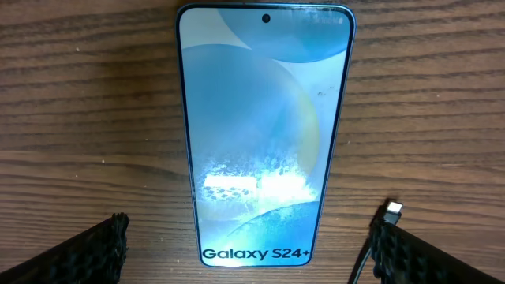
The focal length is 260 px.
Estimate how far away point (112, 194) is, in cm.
15.2
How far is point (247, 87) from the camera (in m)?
0.117
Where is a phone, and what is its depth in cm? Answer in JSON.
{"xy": [265, 51], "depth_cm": 11.0}
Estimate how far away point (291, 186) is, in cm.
14.4
